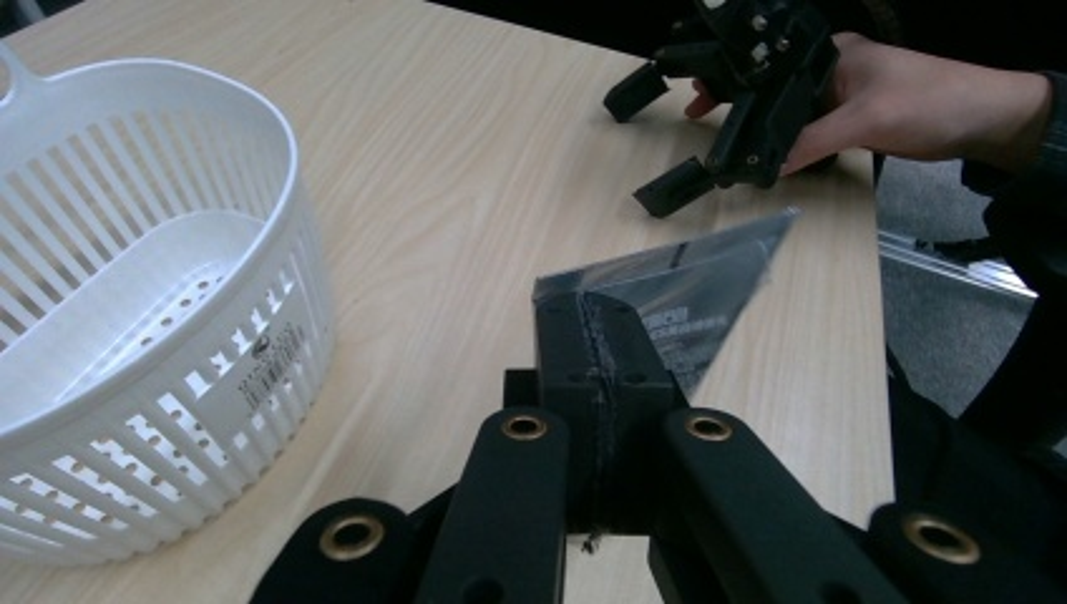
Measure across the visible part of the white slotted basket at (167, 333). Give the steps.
Physical span ≈ 17.1 cm
Edge pixels: (166, 61), (166, 539)
Apparent span = 539 - 61 = 478 px
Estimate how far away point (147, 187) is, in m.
0.231
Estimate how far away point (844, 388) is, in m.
0.263
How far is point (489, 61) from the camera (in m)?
0.420
